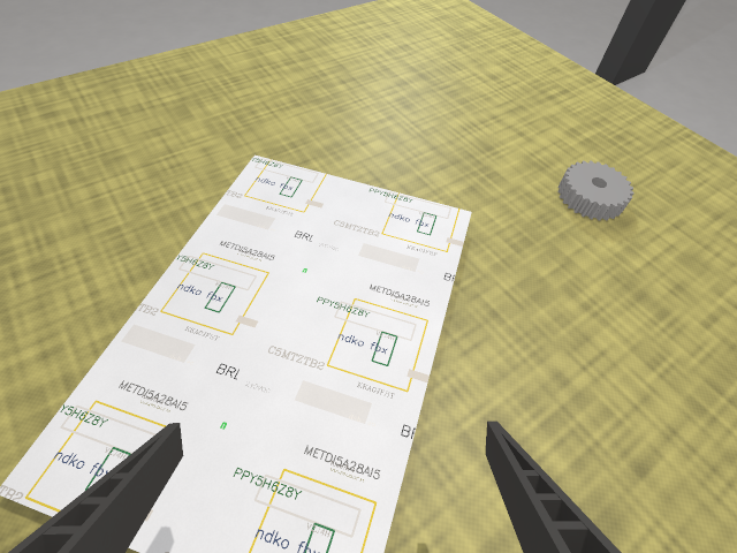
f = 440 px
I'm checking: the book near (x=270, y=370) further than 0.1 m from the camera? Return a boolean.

True

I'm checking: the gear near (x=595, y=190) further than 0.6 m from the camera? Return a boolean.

False

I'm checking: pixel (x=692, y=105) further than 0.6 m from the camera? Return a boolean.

True

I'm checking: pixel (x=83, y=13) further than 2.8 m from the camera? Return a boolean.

False

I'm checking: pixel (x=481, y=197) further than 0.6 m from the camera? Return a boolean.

False

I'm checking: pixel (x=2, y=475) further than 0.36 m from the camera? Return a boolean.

False

